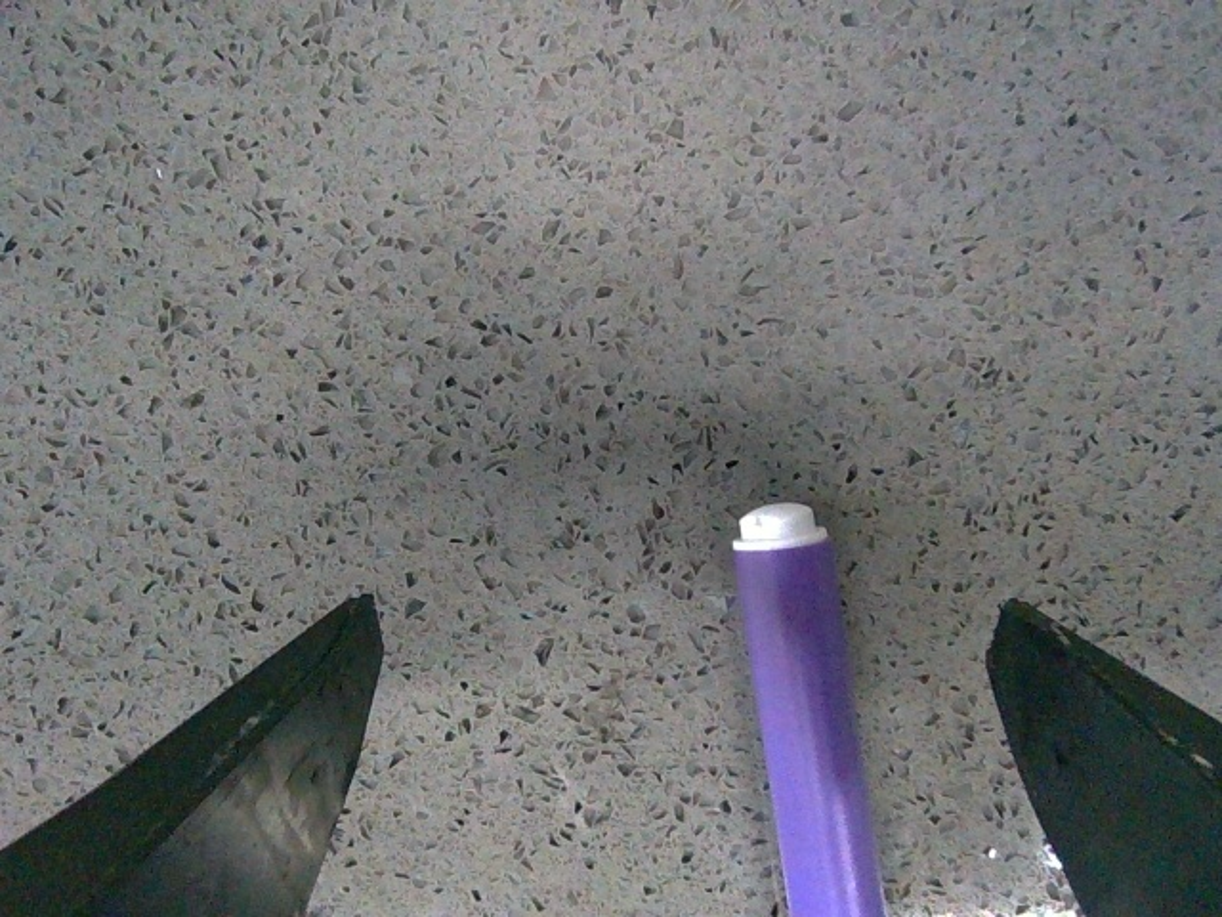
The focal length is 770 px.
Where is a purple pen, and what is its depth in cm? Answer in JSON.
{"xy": [783, 553], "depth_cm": 11.6}
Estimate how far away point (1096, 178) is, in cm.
12.9
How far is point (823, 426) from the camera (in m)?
0.128
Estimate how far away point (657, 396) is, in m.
0.129
